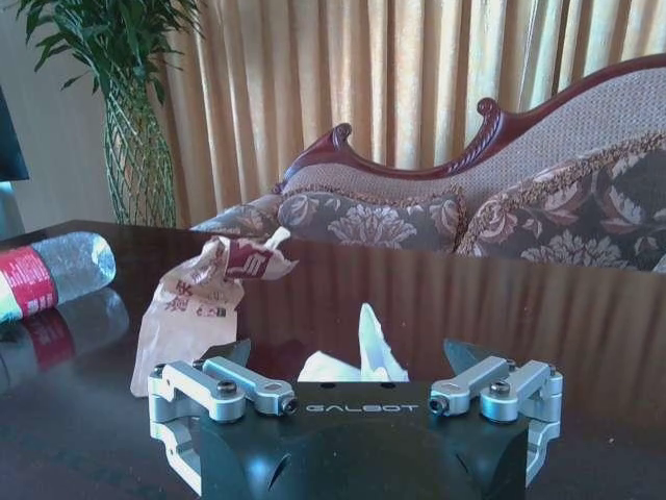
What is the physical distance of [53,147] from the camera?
2.391 m

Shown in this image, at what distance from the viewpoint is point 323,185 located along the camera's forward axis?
5.224 ft

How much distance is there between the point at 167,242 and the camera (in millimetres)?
588

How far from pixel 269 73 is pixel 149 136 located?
2.583ft

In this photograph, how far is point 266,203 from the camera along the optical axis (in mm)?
1713

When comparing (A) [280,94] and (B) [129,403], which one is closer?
(B) [129,403]

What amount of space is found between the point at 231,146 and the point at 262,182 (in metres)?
0.298

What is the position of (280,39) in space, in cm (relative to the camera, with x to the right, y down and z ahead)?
(-26.2, -116.1, 219.9)

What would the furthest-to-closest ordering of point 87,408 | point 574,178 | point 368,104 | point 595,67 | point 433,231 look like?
1. point 368,104
2. point 595,67
3. point 433,231
4. point 574,178
5. point 87,408

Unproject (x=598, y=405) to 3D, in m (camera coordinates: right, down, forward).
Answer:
(0.162, 0.092, 0.242)

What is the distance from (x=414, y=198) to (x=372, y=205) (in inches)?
6.24

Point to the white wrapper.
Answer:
(374, 351)

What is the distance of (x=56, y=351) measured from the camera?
0.330 m

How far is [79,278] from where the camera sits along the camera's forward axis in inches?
15.89

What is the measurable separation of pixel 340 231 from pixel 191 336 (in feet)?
4.010

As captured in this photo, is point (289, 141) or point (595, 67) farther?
point (289, 141)

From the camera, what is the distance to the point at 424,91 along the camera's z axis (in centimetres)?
202.3

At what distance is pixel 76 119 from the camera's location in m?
2.500

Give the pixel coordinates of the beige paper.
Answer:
(199, 297)
